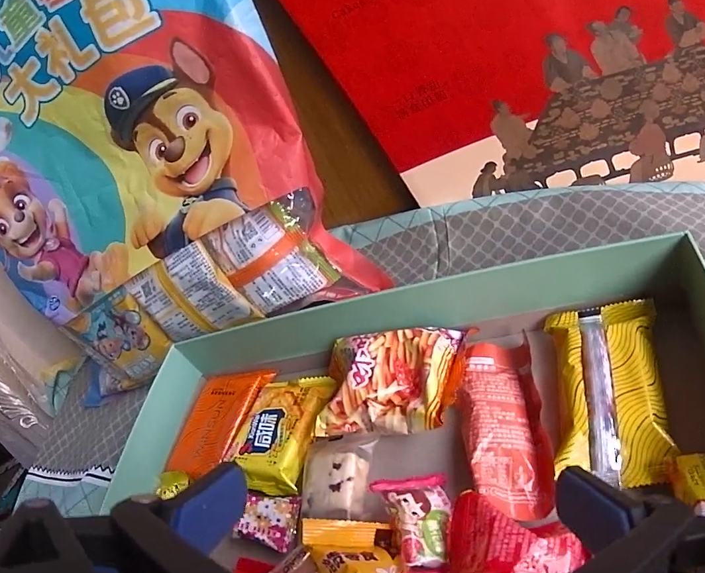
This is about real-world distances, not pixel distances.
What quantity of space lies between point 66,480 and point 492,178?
0.510 metres

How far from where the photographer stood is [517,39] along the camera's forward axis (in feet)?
1.002

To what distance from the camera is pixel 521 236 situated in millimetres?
366

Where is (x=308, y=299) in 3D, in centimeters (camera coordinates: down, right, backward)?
(1.0, -3.6, -40.8)

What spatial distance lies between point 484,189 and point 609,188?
10.4cm

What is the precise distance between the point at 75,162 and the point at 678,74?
0.495 meters

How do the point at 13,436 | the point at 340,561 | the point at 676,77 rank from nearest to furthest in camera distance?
the point at 340,561
the point at 676,77
the point at 13,436

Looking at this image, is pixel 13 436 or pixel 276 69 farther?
pixel 13 436

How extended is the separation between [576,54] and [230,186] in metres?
0.272

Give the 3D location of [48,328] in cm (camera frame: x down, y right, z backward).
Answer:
(4.5, -42.6, -59.6)

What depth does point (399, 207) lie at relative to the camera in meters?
0.447

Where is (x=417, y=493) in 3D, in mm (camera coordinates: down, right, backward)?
(102, 31, -227)

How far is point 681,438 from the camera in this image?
0.197m

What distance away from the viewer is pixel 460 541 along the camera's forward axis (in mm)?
194

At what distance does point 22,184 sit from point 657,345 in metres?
0.518

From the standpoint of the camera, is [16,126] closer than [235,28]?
No

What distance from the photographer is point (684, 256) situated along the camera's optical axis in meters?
0.233

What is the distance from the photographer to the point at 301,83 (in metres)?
0.368

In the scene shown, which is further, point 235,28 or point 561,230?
point 561,230

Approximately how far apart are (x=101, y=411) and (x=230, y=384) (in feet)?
0.777

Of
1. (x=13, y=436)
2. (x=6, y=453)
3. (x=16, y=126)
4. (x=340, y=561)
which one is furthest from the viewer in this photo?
(x=6, y=453)

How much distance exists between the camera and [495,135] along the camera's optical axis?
0.361 meters

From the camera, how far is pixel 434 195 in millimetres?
408
